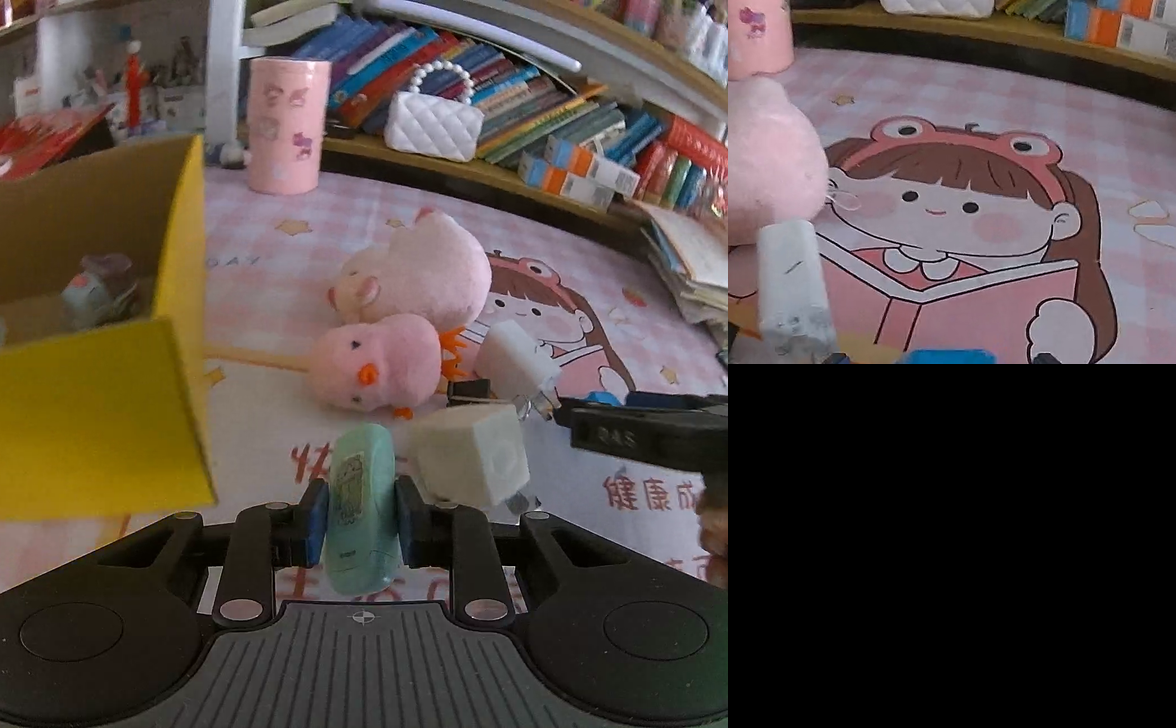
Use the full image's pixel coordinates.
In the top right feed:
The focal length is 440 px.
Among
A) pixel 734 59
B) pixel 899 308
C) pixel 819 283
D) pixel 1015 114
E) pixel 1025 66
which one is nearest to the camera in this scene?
pixel 819 283

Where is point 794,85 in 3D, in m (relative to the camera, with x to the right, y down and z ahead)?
(-0.148, -0.095, 0.403)

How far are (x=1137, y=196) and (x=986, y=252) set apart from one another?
125 millimetres

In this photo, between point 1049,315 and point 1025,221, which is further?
point 1025,221

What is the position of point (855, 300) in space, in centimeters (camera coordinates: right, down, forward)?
(-4.5, 5.5, 19.9)

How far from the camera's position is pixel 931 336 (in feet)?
0.607

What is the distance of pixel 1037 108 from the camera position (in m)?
0.384

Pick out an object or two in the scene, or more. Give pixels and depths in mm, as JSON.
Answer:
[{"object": "charger", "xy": [791, 290], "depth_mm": 147}]

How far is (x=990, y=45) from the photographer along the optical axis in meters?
0.478

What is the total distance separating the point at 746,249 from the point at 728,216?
0.039 meters

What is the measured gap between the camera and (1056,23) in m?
0.492

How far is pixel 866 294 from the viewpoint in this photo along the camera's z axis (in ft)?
0.666

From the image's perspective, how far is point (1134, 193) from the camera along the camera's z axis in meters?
0.289

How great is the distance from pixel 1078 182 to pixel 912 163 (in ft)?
0.367

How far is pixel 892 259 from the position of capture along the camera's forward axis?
0.731 ft

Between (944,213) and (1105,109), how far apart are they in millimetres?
223

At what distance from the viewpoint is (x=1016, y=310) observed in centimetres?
20.0

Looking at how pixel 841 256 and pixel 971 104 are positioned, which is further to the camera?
pixel 971 104
